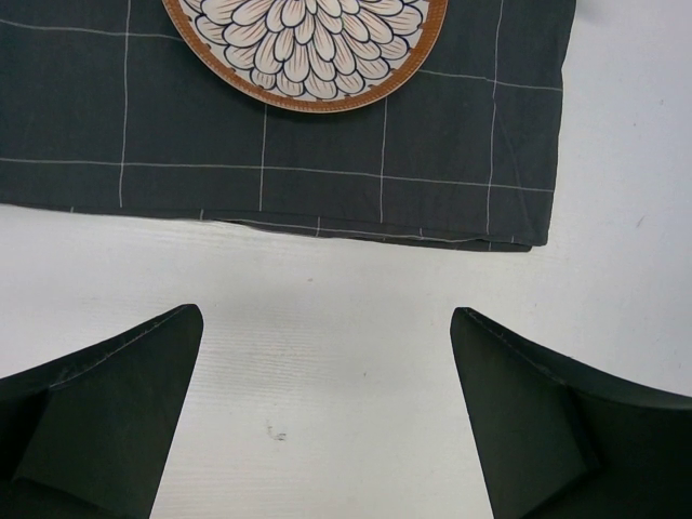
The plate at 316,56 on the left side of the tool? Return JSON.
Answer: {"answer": true}
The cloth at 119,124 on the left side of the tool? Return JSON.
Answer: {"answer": true}
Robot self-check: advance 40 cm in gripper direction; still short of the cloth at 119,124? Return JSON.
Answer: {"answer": false}
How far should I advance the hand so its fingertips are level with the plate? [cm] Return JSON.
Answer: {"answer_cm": 24.1}
